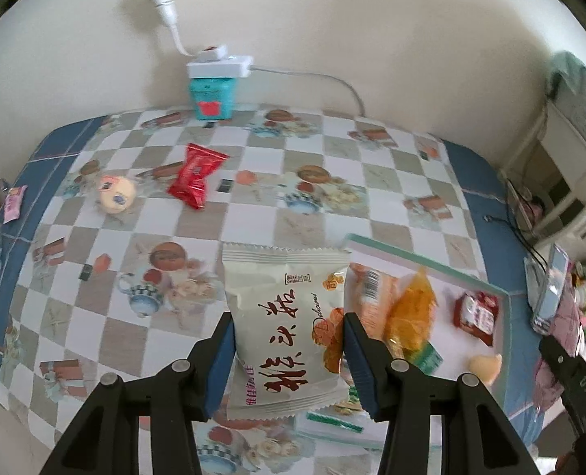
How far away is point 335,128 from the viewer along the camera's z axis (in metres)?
0.450

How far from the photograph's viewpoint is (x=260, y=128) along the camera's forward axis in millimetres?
429

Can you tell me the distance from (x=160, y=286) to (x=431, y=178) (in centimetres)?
48.0

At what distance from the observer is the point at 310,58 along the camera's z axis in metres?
0.385

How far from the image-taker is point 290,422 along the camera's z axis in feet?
0.672

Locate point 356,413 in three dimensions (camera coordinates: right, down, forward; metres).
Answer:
(0.070, 0.187, 0.212)

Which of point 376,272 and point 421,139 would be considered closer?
point 376,272

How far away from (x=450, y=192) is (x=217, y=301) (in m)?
0.441

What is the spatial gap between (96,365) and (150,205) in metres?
0.236

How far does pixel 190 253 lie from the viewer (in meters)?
0.292

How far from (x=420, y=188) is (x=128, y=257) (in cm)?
46.9

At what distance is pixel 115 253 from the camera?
27.8 centimetres

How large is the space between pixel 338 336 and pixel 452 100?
0.576 metres

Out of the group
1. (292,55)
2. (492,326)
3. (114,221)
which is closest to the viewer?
(492,326)

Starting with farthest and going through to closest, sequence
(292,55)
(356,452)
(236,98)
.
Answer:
(236,98), (292,55), (356,452)

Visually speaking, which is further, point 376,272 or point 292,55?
point 292,55

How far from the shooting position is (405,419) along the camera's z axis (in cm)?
4.7

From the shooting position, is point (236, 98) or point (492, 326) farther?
point (236, 98)

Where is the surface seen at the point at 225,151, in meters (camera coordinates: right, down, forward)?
(-0.112, -0.144, 0.388)

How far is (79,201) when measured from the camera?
0.314 meters

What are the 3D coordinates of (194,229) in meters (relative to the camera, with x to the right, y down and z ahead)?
(-0.128, -0.012, 0.309)

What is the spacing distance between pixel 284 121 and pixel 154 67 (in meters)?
0.312

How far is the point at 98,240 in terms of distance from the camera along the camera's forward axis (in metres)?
0.283
